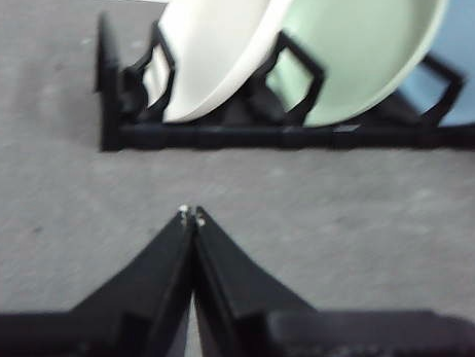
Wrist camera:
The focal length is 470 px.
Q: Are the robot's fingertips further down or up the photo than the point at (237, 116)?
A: down
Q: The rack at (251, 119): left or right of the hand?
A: right
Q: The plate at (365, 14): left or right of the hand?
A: right
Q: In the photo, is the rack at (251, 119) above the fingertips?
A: yes
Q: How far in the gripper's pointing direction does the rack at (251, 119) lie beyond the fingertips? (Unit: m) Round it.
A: 0.32 metres
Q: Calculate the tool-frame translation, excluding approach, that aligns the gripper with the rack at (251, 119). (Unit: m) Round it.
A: right by 0.06 metres; down by 0.08 metres
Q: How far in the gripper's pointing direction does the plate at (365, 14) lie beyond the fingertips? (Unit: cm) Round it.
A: 35 centimetres
